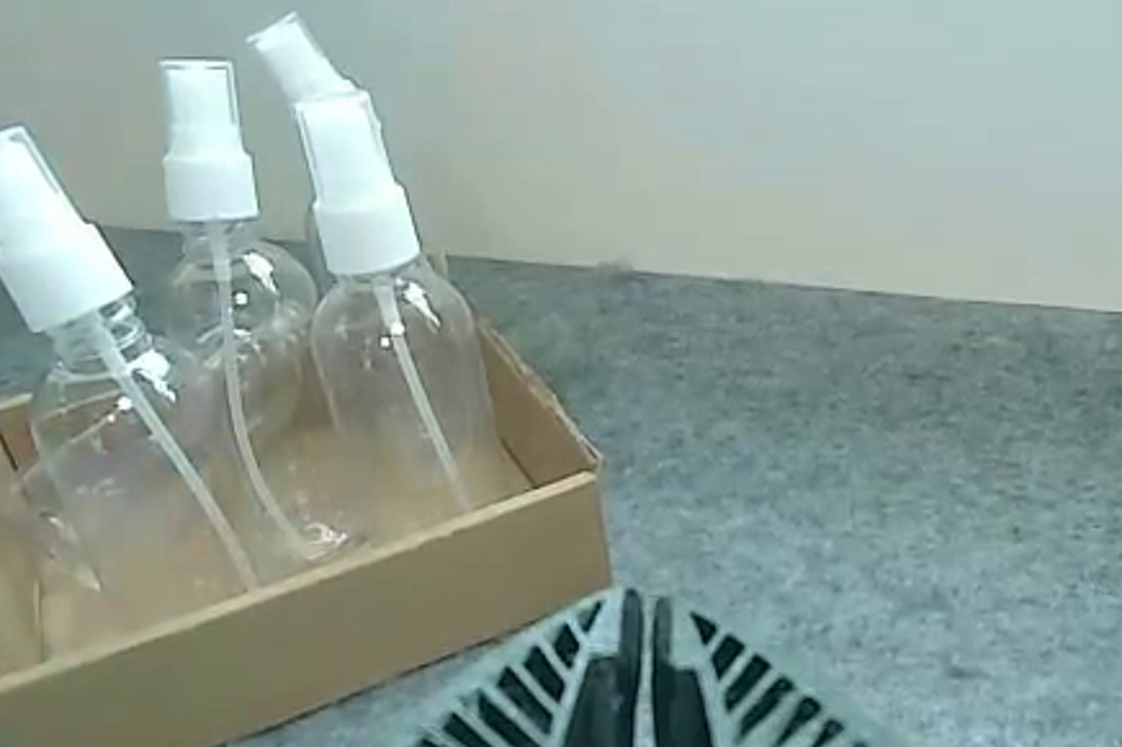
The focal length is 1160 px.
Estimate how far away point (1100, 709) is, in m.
0.279
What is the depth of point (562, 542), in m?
0.313
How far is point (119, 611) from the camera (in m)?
0.339
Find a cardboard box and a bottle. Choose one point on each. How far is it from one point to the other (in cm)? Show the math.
Cardboard box: pixel (96, 717), depth ≈ 26.9 cm
Bottle: pixel (395, 330), depth ≈ 29.3 cm
Offset across the image ≈ 10.9 cm
Depth offset = 29.3 - 26.9 = 2.4 cm
Distance = √(offset across the image² + depth offset²) = √(10.9² + 2.4²) = 11.2 cm
